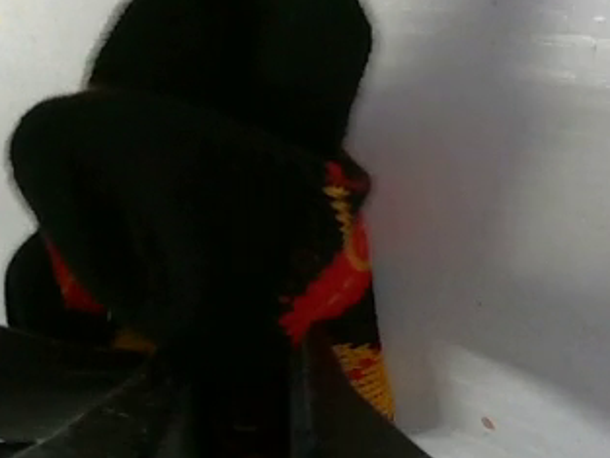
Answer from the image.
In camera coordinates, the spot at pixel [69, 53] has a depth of 19.6 cm.
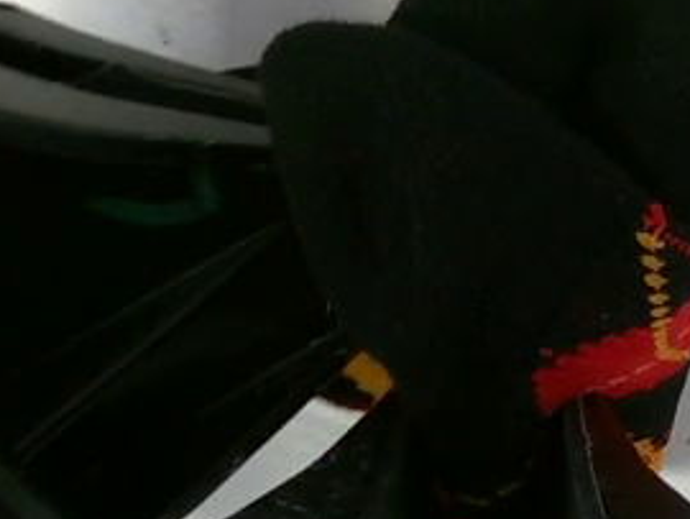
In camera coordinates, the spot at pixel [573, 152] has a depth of 12.1 cm.
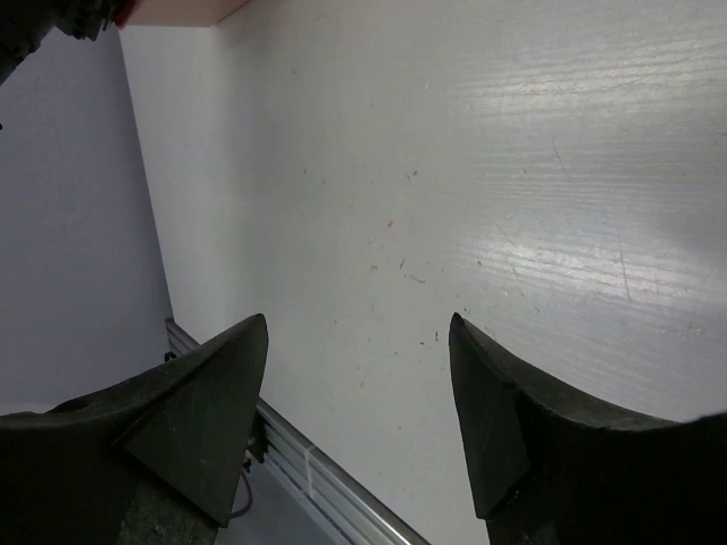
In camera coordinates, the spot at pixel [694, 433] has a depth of 3.9 cm.
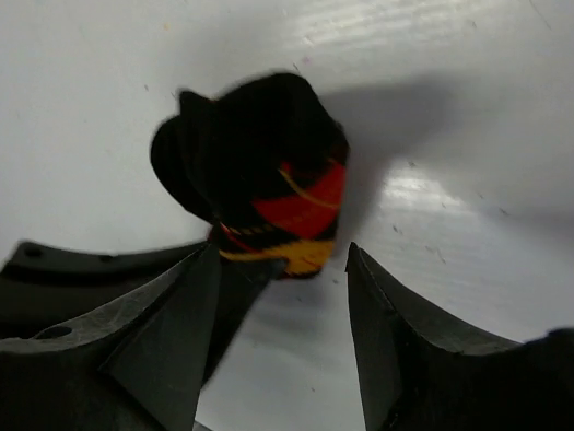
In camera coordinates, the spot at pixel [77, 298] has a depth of 19.1 cm.
